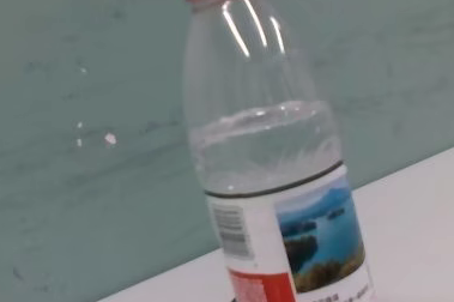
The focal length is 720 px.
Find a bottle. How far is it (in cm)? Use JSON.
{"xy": [264, 136], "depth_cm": 28.7}
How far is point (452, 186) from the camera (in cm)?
63.6
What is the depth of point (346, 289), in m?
0.304
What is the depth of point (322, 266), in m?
0.299
